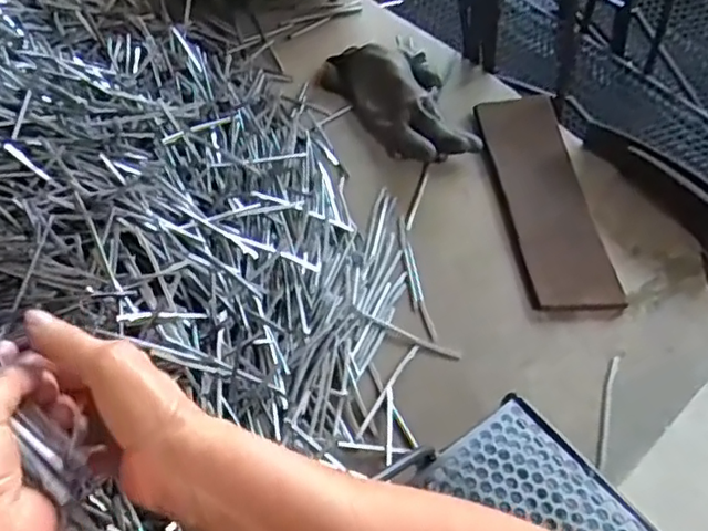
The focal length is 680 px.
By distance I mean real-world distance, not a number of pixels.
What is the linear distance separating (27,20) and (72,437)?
52.3cm

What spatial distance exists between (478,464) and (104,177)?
0.392 metres

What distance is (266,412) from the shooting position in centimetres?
56.1

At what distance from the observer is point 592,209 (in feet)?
2.308

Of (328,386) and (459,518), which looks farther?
(328,386)

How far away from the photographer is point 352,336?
61.6 centimetres

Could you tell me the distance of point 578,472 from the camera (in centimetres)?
49.5

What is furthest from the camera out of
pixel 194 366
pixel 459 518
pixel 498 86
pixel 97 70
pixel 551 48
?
pixel 551 48

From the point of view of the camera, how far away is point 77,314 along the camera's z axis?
0.525m

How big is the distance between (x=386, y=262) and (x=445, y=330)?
8.8 cm

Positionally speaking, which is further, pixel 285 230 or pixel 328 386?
pixel 285 230

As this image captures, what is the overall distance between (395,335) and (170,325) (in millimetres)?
202

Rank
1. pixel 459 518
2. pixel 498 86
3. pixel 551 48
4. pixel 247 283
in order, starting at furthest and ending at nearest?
pixel 551 48 > pixel 498 86 > pixel 247 283 > pixel 459 518

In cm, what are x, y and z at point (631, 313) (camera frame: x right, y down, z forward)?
(25.4, 4.4, 63.7)

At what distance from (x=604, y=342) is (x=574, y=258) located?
8.5 centimetres

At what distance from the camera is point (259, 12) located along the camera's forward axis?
0.842 metres

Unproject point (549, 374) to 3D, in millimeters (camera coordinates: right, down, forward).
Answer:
(175, 98, 621)

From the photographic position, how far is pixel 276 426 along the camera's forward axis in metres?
0.558

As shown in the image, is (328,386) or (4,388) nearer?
(4,388)

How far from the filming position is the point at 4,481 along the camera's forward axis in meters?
0.325

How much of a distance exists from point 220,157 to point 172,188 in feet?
0.244

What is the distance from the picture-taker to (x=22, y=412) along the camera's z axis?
14.39 inches

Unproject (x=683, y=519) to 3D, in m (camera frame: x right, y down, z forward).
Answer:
(0.516, 0.398, 1.094)
